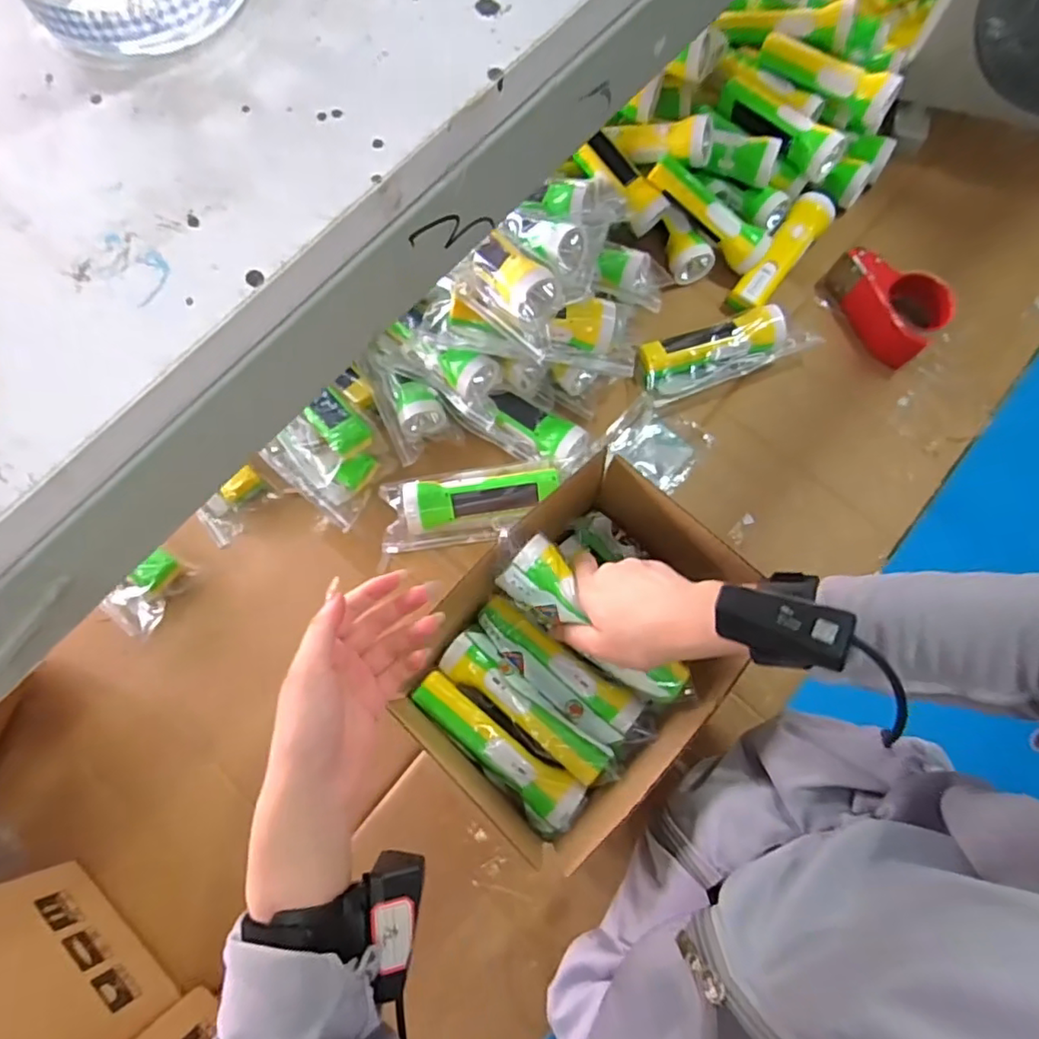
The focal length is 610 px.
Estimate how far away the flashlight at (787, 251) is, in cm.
77.1
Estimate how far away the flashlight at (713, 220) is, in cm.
74.9
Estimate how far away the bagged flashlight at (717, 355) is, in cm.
72.1
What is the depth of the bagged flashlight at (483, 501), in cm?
66.6
